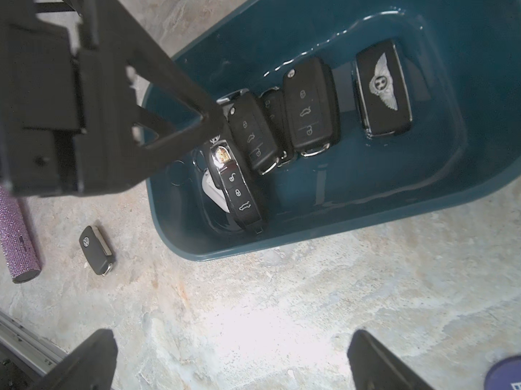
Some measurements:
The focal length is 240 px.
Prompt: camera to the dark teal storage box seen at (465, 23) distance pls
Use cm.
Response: Approx. 14.8 centimetres.

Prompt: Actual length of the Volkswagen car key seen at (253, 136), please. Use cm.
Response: Approx. 6.9 centimetres.

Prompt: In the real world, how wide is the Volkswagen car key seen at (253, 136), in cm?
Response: Approx. 3.3 centimetres.

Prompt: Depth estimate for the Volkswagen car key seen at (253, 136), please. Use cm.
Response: Approx. 20.7 centimetres.

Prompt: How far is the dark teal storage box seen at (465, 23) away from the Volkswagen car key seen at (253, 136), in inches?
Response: Approx. 5.8 inches.

